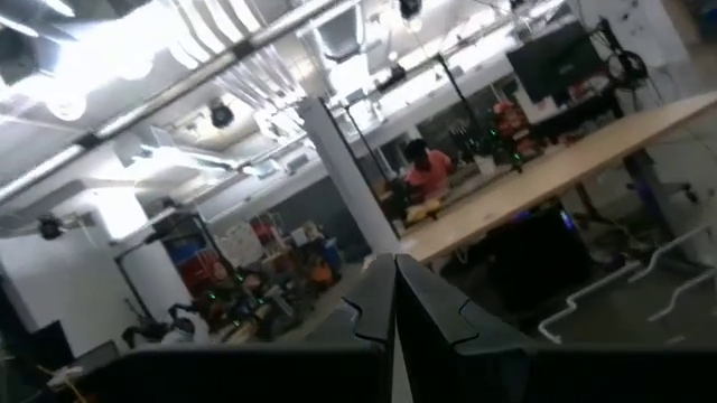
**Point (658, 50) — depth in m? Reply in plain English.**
The z-distance from the camera to point (658, 50) is 4.46 metres.

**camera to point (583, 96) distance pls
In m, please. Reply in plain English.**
Point (583, 96) is at a depth of 2.48 metres.

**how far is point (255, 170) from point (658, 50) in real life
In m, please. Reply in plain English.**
Point (658, 50) and point (255, 170) are 5.30 metres apart.

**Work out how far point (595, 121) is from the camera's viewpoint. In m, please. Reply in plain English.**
Along the camera's viewing axis, point (595, 121) is 2.51 metres out.

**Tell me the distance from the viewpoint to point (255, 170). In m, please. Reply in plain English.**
Point (255, 170) is at a depth of 4.81 metres.

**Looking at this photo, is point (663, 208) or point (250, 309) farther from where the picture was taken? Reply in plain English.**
Of point (663, 208) and point (250, 309), the more distant from the viewpoint is point (250, 309).

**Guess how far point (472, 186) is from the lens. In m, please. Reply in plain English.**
From the lens, point (472, 186) is about 2.37 metres away.

